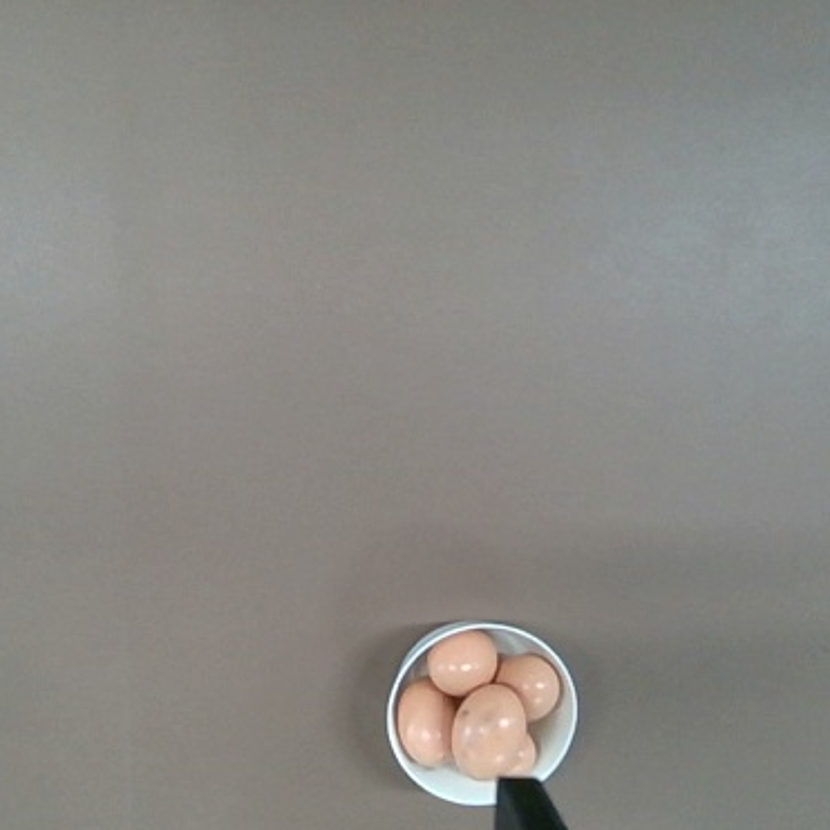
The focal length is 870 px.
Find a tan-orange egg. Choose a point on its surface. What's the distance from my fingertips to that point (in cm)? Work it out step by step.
Where the fingertips would meet: at (248, 795), depth ≈ 16.4 cm
Tan-orange egg: at (531, 676), depth ≈ 53.9 cm
Forward = object depth - fingertip depth = 53.9 - 16.4 = 37.5 cm
Right of the fingertips ≈ 15.2 cm
Down from the fingertips ≈ 6.3 cm
Straight-line distance = sqrt(forward^2 + right^2 + down^2) = sqrt(37.5^2 + 15.2^2 + 6.3^2) = 41.0 cm
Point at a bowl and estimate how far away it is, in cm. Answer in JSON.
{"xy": [555, 728], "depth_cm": 55.2}
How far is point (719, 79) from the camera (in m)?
0.53
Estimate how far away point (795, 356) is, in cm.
55.7
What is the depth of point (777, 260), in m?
0.55
